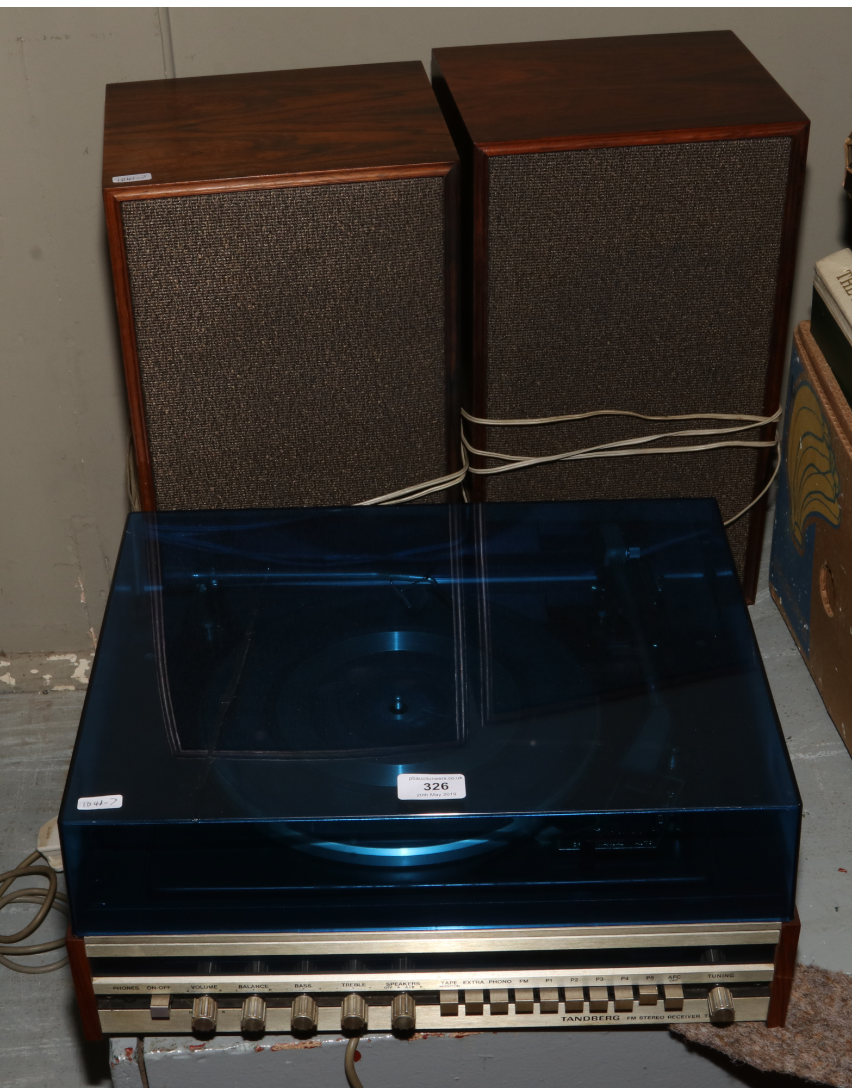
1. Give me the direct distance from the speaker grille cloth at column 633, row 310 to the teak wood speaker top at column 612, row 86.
About 0.17 metres
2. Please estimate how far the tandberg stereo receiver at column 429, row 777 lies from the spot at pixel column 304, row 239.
About 0.40 metres
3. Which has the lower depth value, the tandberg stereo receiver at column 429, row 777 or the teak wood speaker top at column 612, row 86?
The tandberg stereo receiver
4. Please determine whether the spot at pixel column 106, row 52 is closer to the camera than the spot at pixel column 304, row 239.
Nope
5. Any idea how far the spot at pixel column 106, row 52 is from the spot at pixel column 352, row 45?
About 0.24 metres
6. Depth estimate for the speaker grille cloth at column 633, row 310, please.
About 1.31 metres
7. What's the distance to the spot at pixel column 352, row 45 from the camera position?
About 1.70 metres
